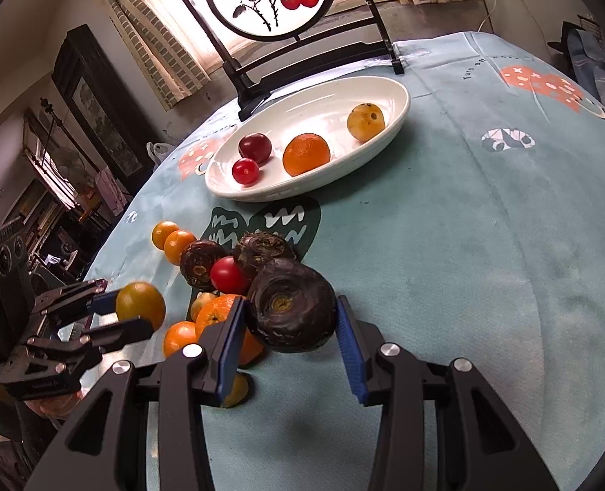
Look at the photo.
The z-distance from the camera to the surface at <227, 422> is 120 millimeters.
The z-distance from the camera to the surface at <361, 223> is 175 millimeters.
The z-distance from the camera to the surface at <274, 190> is 190 millimeters.
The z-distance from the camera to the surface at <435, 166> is 173 millimeters.
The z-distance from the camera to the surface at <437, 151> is 180 millimeters.
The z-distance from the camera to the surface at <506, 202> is 123 millimeters.
